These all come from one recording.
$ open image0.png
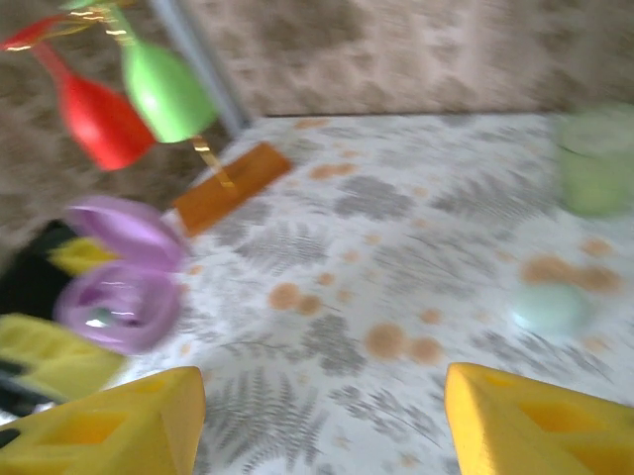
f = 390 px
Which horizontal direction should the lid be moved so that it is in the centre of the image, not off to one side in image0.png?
right
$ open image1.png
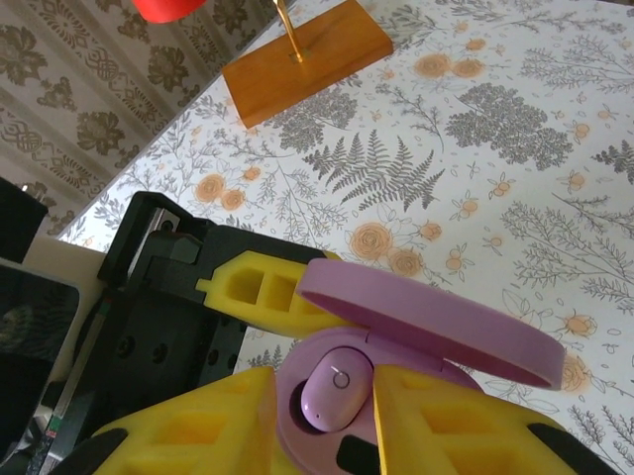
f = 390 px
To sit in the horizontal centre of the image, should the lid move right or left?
left
